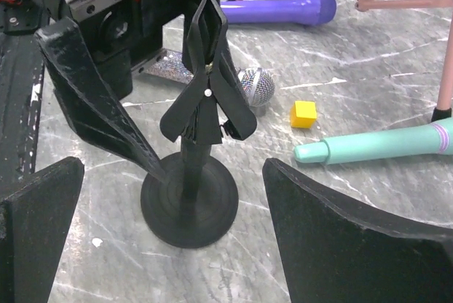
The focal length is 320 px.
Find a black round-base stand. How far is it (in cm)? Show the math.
Pixel: (188, 206)
Opposite edges: (155, 234), (224, 166)
Apparent size = sqrt((224 - 155)^2 + (234 - 166)^2) = 97 px
Physical size ≈ 11.0 cm
Depth = focal length * physical size / apparent size = 320 * 11.0 / 97 = 36.3 cm
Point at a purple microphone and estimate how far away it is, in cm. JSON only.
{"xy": [309, 10], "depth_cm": 47.8}
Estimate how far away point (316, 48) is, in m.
0.488
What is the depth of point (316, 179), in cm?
37.8
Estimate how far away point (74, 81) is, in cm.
18.0
